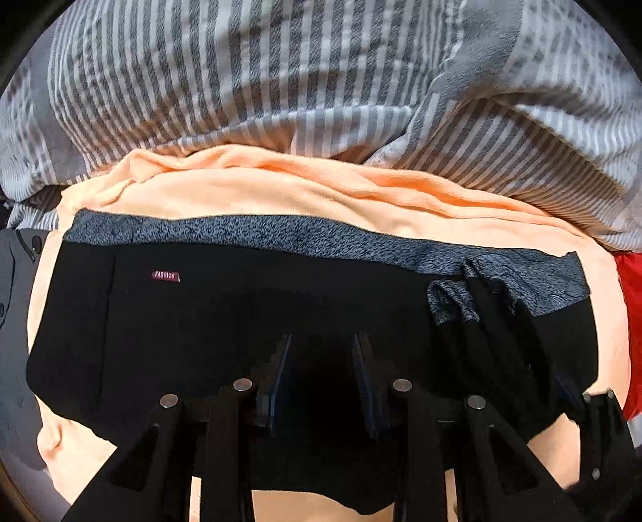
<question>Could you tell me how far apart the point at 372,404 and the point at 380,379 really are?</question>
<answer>about 0.012 m</answer>
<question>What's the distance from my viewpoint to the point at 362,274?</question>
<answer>about 0.188 m</answer>
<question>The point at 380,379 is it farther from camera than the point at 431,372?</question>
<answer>no</answer>
